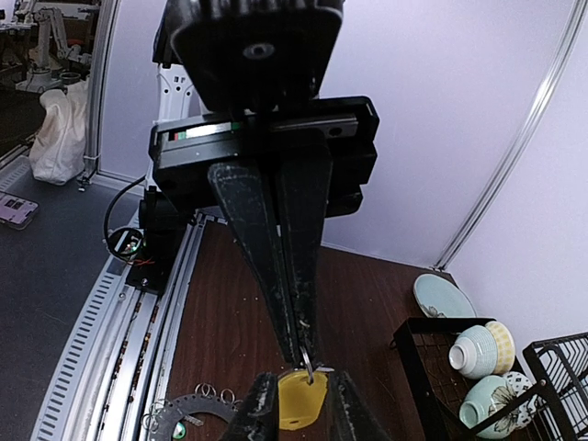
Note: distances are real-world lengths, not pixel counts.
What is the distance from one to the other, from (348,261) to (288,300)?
2.094 feet

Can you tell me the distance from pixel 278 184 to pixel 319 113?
3.9 centimetres

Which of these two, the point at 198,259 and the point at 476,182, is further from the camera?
the point at 476,182

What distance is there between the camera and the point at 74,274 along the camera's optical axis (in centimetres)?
42.5

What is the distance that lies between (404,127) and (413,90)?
0.09 m

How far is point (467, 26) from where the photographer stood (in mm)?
524

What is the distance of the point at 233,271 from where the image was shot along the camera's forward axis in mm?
580

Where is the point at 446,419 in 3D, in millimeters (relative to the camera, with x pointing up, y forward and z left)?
(-301, 362, -221)

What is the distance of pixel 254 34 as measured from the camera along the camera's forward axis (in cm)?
5.3

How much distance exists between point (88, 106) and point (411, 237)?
34.90 inches

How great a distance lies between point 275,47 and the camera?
0.06 metres

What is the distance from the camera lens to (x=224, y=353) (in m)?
0.43

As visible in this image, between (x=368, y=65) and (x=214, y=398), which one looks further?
(x=368, y=65)

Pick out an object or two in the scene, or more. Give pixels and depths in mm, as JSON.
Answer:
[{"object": "yellow tag", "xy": [302, 405], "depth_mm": 106}, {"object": "pale blue plate", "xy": [444, 297], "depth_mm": 720}]

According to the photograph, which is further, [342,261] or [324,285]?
[342,261]

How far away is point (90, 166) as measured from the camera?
0.62 m

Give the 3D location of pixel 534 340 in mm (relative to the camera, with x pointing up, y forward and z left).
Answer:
(-273, 519, -526)

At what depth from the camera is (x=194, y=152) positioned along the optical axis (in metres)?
0.11
